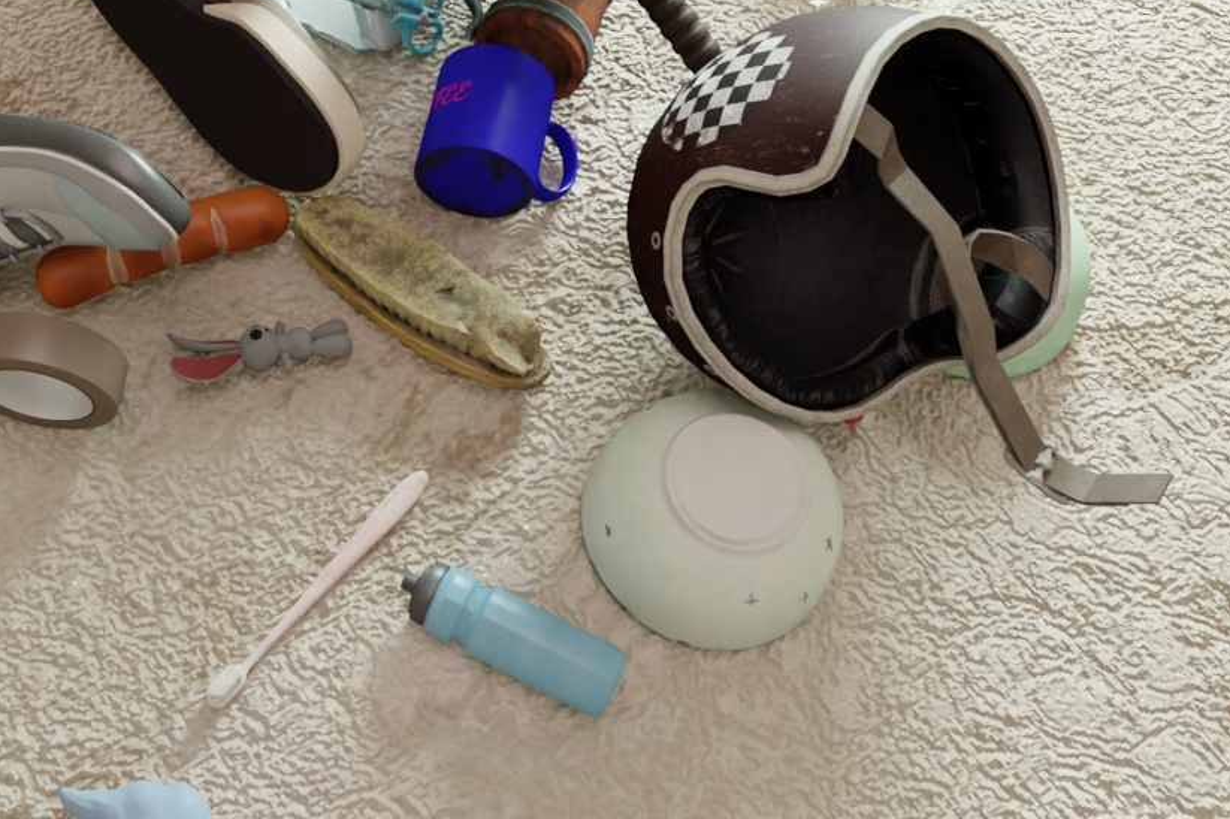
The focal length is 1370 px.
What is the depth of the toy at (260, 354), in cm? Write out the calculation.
Edge pixels: (170, 361), (352, 341)
True span parallel to the image plane ≈ 11.3 cm
Span in pixels = √((352 − 170)² + (361 − 341)²) = 183 px
Distance from the camera = focal length × true span ÷ span in pixels = 1370 × 11.3 ÷ 183 = 84.6 cm
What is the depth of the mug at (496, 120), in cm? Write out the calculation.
Edge pixels: (495, 44), (495, 218)
True span parallel to the image plane ≈ 11.5 cm
Span in pixels = 218 − 44 = 174 px
Distance from the camera = focal length × true span ÷ span in pixels = 1370 × 11.5 ÷ 174 = 90.5 cm
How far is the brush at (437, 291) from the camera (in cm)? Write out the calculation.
Edge pixels: (297, 207), (541, 382)
True span parallel to the image plane ≈ 18.9 cm
Span in pixels = √((541 − 297)² + (382 − 207)²) = 300 px
Distance from the camera = focal length × true span ÷ span in pixels = 1370 × 18.9 ÷ 300 = 86.3 cm
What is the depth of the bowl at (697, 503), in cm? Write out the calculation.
Edge pixels: (581, 520), (844, 520)
True span parallel to the image plane ≈ 15.1 cm
Span in pixels = 844 − 581 = 263 px
Distance from the camera = focal length × true span ÷ span in pixels = 1370 × 15.1 ÷ 263 = 78.7 cm
